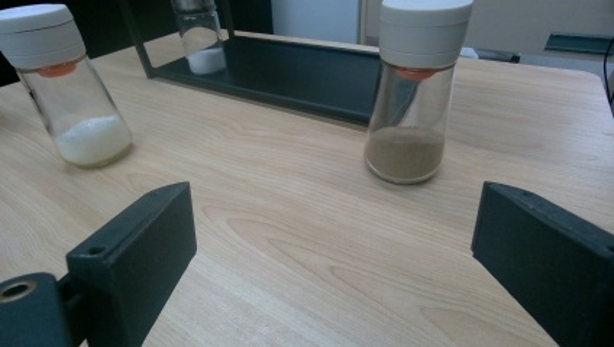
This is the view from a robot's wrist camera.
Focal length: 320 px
Tell me the depth offset from the spot at (430,57) to the spot at (377,57). Report lengths in inches.
Answer: ~12.3 inches
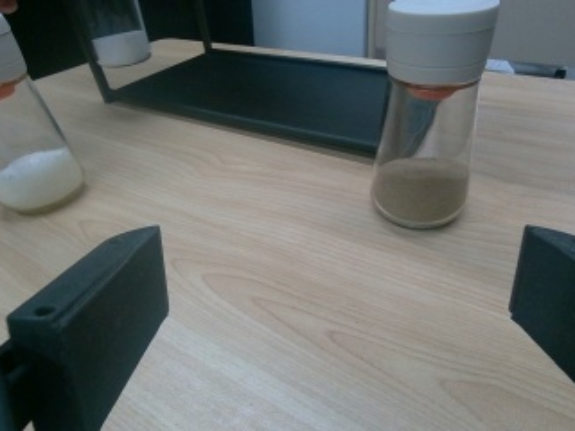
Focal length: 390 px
Tell me the depth offset from the spot at (412,140) to the spot at (550,97). Report lengths in inches.
Answer: ~8.0 inches
